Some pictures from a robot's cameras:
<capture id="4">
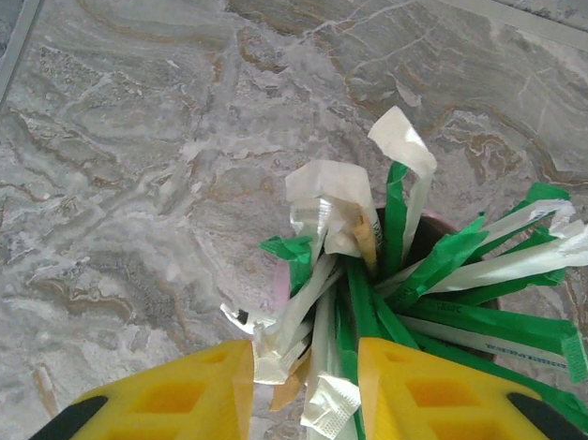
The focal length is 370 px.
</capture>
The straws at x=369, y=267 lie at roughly 6.9 in from the camera.
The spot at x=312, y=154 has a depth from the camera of 13.0 in.
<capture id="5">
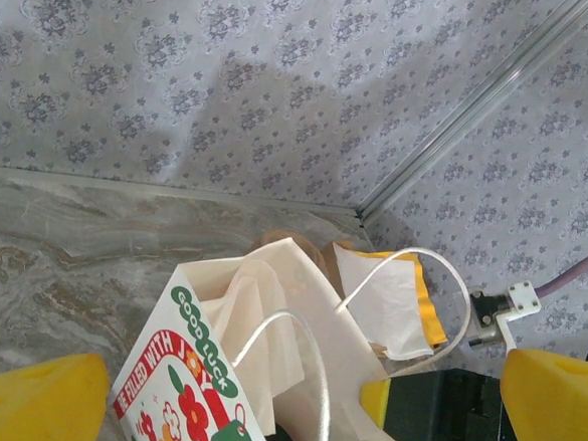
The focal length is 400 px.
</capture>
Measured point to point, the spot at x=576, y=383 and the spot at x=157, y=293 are 21.2 in apart.
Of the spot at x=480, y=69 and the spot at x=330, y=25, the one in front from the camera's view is the spot at x=330, y=25.
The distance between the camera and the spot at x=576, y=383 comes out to 2.8 in.
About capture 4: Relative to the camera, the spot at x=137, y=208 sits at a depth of 12.4 in.
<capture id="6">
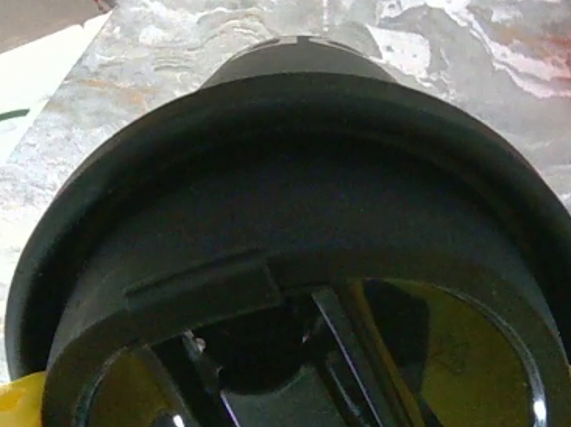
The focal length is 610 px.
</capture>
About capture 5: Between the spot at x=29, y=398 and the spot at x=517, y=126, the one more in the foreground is the spot at x=29, y=398.
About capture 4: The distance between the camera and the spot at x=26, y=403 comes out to 11.7 in.
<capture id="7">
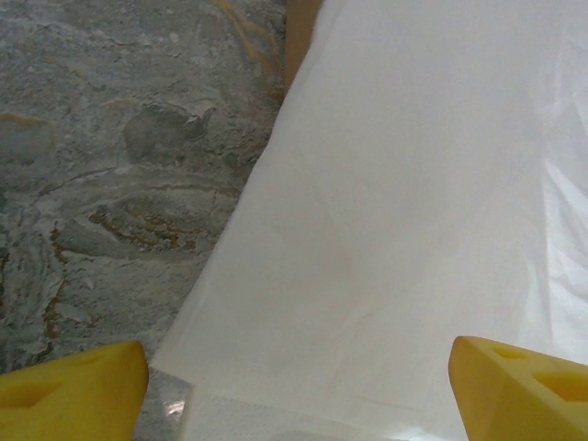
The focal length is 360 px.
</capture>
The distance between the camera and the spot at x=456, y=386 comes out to 3.6 in.
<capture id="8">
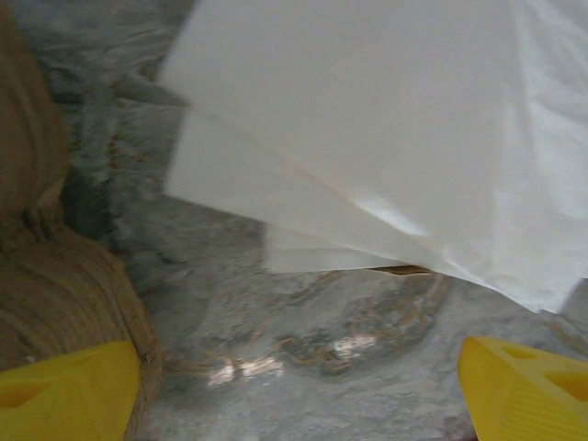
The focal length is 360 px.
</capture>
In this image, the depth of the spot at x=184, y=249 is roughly 8.1 in.
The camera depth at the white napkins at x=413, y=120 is 5.9 in.
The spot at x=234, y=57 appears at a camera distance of 4.7 in.
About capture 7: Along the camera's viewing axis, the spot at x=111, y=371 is 3.1 in out.
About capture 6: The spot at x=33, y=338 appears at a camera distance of 3.6 in.
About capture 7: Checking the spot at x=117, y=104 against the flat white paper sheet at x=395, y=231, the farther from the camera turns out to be the spot at x=117, y=104.
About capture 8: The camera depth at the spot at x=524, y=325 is 9.1 in.
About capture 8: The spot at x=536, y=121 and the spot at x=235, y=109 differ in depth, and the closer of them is the spot at x=235, y=109.
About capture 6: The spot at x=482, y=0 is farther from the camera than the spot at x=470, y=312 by 8.3 in.
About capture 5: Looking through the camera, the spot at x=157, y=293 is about 21.5 in away.
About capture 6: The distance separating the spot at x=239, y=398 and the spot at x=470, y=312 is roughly 1.2 in.
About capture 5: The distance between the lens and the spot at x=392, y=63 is 25.8 in.
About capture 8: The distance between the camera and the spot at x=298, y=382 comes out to 9.0 in.
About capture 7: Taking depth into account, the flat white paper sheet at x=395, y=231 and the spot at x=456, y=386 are 1.8 in apart.
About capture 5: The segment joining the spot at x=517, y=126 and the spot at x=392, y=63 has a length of 11.5 in.
